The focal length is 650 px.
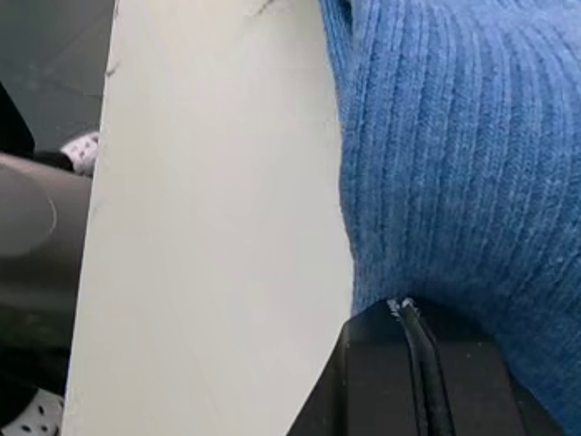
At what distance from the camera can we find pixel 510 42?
9.7 cm

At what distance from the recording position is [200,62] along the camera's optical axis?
17.1 centimetres

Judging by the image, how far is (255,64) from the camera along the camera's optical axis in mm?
167

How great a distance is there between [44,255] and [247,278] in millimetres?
205

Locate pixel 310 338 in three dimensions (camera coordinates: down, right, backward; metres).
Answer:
(0.022, 0.004, -0.118)

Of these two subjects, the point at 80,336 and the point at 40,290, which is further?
the point at 40,290

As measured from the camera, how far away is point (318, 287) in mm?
124

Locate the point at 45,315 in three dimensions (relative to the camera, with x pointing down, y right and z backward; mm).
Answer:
(46, -113, -310)

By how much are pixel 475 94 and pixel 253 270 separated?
0.193ft

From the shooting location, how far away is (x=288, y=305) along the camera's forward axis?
0.404 feet

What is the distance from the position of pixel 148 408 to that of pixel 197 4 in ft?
0.38

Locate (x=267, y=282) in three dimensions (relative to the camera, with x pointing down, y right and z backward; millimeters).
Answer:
(13, -4, -127)

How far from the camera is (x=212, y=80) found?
6.53 inches

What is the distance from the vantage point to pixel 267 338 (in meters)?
0.12

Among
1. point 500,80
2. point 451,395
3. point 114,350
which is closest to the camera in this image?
point 451,395

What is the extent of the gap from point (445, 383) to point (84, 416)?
0.247 ft

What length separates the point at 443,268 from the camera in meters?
0.09

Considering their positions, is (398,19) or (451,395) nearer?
(451,395)

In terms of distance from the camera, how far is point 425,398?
7.0cm

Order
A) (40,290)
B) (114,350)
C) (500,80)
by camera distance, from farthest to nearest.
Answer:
1. (40,290)
2. (114,350)
3. (500,80)

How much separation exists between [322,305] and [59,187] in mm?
243
